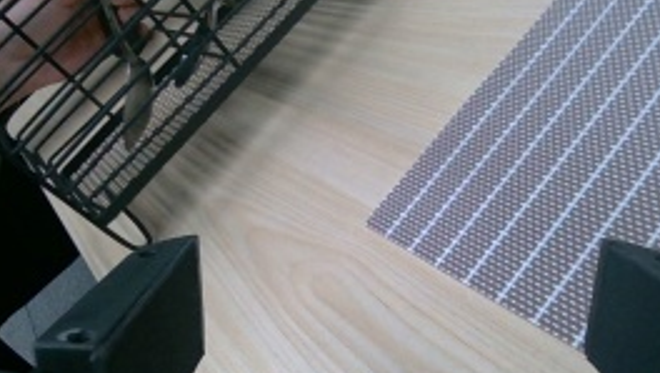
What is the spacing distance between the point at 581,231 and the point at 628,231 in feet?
0.041

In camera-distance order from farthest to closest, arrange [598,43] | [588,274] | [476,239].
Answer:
[598,43]
[476,239]
[588,274]

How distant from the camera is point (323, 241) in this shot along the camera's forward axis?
0.687 feet

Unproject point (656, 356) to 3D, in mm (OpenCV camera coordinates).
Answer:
(49, 25, 78)

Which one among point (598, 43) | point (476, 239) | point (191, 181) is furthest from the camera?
point (191, 181)

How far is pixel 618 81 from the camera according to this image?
18.2 cm

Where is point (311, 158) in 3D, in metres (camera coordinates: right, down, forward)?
(-0.008, -0.012, 0.246)

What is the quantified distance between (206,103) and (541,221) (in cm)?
16.1

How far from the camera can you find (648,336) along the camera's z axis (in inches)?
3.14

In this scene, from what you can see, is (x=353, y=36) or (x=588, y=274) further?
(x=353, y=36)

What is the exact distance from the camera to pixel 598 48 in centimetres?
19.6

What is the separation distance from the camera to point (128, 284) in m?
0.079

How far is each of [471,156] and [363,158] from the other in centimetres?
4.8

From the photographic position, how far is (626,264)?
86 millimetres

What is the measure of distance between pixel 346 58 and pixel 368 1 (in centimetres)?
4.6

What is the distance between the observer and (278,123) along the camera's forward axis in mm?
279

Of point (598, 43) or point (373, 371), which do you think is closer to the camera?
point (373, 371)

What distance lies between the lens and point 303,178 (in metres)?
0.241

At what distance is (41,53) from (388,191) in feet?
0.619

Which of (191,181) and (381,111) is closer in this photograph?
(381,111)

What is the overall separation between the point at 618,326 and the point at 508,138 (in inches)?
4.45

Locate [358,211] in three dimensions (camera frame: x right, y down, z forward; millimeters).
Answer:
(11, 10, 210)

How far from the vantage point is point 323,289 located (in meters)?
0.194
